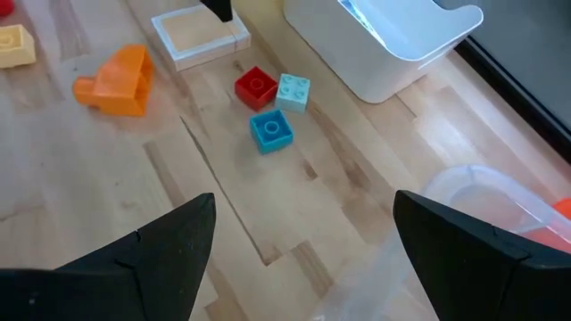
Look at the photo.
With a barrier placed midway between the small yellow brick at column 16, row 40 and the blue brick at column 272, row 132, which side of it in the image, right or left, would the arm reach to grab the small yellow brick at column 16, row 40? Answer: left
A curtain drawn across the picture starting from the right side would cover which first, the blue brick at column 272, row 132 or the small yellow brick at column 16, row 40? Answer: the blue brick
